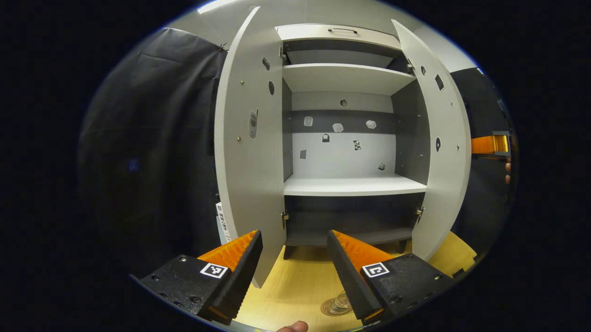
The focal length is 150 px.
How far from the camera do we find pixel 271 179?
0.303 metres

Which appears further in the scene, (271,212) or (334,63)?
(334,63)

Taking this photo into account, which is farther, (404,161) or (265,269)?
(404,161)

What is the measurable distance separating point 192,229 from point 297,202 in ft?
1.927

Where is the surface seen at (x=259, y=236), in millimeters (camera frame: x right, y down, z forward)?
(-37, 81, 132)

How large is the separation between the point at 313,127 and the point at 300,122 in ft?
0.211

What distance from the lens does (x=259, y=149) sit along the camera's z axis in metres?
0.247

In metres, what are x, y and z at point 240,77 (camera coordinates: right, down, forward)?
(-0.077, -0.140, 0.162)

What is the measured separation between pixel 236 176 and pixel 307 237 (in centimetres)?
37.1

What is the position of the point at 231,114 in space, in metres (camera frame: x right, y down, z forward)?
(-0.077, -0.071, 0.158)

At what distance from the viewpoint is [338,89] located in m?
0.561

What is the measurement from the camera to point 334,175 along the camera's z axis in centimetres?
63.6

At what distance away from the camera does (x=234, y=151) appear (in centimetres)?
17.0

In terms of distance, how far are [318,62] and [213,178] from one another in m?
0.850

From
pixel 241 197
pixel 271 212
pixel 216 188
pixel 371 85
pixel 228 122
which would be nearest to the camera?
pixel 228 122

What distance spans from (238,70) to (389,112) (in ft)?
2.196

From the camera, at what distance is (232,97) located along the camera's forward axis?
15.4 centimetres

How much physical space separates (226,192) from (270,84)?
0.275 meters

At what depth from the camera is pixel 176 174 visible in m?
0.514

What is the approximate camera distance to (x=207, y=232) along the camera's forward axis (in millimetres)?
654

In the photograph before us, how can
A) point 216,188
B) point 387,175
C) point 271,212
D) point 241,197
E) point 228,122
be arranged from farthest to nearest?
point 216,188
point 387,175
point 271,212
point 241,197
point 228,122

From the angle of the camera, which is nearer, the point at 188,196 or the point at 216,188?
the point at 188,196

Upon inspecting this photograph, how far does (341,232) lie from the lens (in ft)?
1.480
